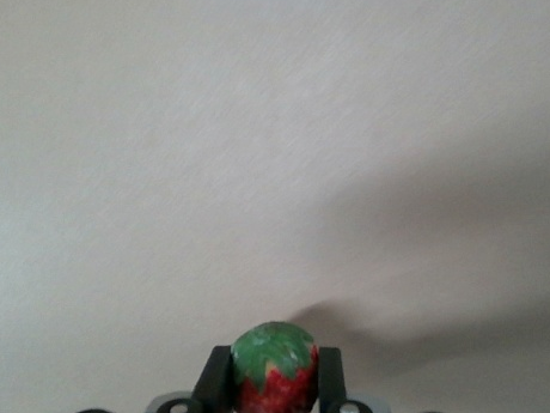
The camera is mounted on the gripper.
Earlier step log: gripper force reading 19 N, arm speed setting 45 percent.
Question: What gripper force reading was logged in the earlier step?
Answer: 19 N

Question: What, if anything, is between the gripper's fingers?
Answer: A red and green strawberry-like object

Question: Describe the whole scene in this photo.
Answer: A dark two-fingered gripper at the bottom edge holds a red object with a green top that looks like a strawberry. Behind it is a plain, pale grey-beige surface with soft shadows on the right side. Nothing else is in view.

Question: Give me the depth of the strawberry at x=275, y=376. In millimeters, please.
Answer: 138 millimeters

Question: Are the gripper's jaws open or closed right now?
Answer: The gripper is closed around an object, so its fingers are not fully together.

